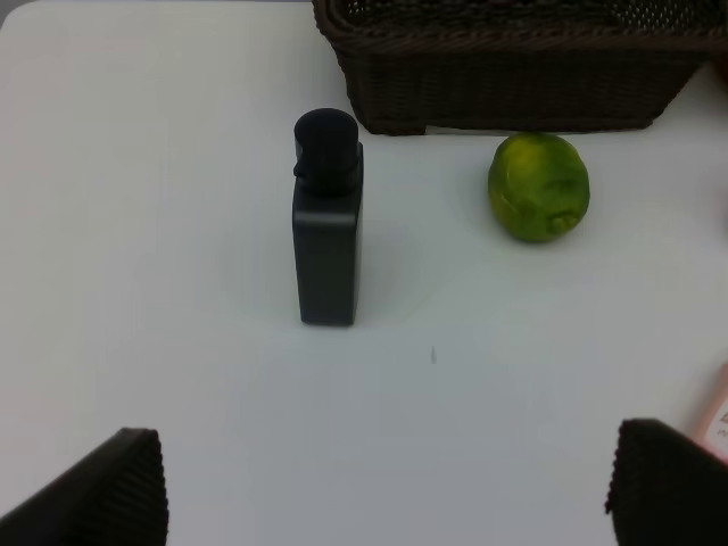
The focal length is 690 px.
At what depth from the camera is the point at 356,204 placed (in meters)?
0.35

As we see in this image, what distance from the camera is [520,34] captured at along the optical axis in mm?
451

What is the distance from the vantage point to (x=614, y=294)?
18.10 inches

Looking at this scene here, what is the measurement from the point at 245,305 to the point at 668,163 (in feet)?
1.12

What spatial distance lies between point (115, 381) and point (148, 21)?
363 millimetres

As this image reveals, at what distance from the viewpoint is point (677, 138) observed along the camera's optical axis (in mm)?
554

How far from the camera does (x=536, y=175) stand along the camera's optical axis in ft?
1.47

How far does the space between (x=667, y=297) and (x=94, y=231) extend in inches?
15.16

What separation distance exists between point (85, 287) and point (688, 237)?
41.0 cm

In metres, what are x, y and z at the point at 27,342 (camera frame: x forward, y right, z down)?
(0.418, -0.200, 0.045)

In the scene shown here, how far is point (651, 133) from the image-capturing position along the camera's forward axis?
1.826 ft

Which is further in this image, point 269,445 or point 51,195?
point 51,195

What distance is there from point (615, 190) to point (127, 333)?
14.07 inches

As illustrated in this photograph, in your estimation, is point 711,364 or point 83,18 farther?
point 83,18

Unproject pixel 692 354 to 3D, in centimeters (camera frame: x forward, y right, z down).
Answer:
(43.3, 20.4, 5.3)

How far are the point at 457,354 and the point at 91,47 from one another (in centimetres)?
41.4

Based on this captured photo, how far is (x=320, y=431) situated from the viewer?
391 millimetres

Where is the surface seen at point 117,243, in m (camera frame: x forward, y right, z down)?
(0.468, -0.165, -0.016)

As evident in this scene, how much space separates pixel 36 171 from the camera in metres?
0.51

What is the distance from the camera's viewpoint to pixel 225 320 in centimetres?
43.5

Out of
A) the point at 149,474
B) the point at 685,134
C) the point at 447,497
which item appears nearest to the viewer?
the point at 149,474

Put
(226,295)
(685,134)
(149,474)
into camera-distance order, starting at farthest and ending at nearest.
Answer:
(685,134) → (226,295) → (149,474)

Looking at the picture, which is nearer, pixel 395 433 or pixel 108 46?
pixel 395 433
